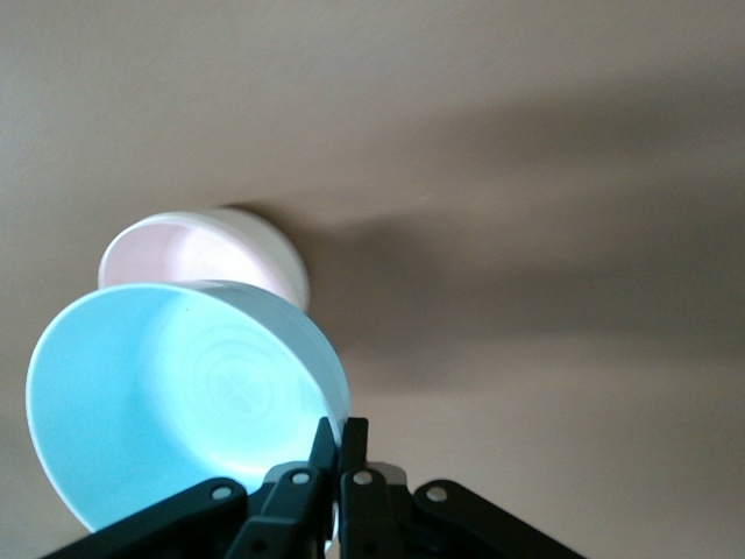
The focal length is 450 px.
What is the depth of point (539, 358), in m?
0.27
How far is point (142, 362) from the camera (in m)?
0.19
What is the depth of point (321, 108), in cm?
23.6
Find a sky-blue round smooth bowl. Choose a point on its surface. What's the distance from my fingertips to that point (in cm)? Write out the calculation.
Where the fingertips would meet: pixel (345, 445), depth: about 16.4 cm
Sky-blue round smooth bowl: pixel (167, 387), depth: about 19.7 cm
Ahead = object depth - fingertip depth = 19.7 - 16.4 = 3.3 cm
Right of the fingertips: about -8.1 cm
Down from the fingertips: about -1.3 cm
Distance = sqrt(ahead^2 + right^2 + down^2) = sqrt(3.3^2 + (-8.1)^2 + (-1.3)^2) = 8.8 cm
